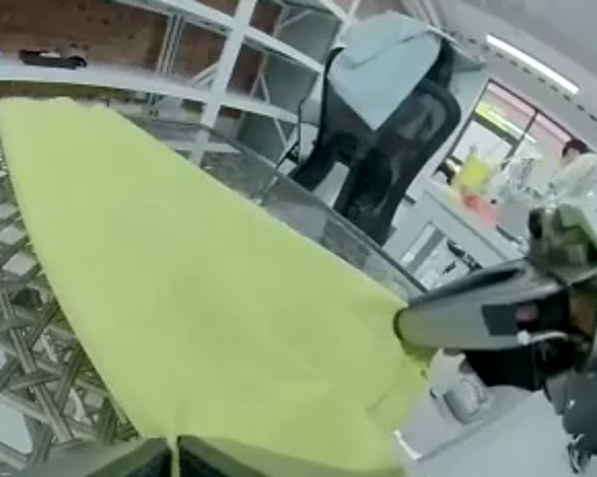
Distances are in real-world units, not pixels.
* **Distance (the spot at pixel 344,23, the spot at pixel 398,38):** 167.4 centimetres
* **the spot at pixel 126,87 to the spot at pixel 56,350 depth separation:** 110.0 centimetres
* **the spot at pixel 5,457 camera range:** 7.2 centimetres
* **the spot at pixel 344,23 camera distance:** 226.4 centimetres
* **the spot at pixel 431,214 distance from lens:** 76.8 centimetres
* **the spot at pixel 338,124 vs the spot at pixel 398,38 farther:** the spot at pixel 338,124
* **estimated 3D distance, the spot at pixel 56,350 to the spot at pixel 431,214:** 78.6 centimetres
